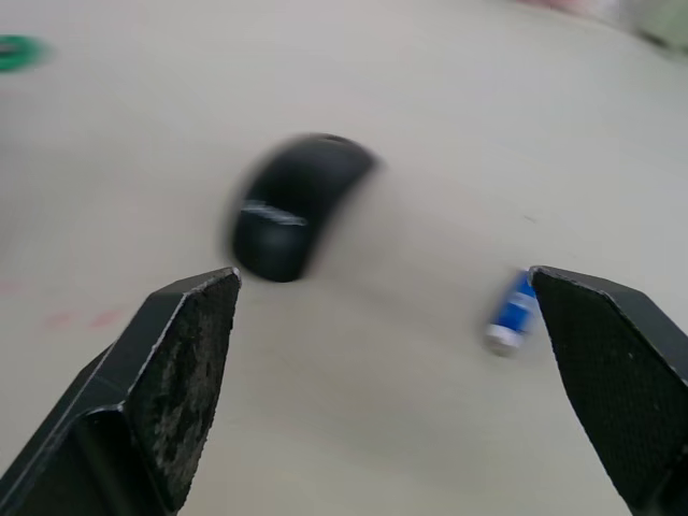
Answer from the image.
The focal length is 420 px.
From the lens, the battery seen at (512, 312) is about 202 millimetres away.
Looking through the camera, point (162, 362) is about 62 millimetres away.
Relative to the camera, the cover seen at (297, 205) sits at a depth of 219 millimetres.
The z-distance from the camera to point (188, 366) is 70 millimetres.
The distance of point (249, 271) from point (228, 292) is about 130 millimetres.
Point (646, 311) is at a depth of 69 millimetres.
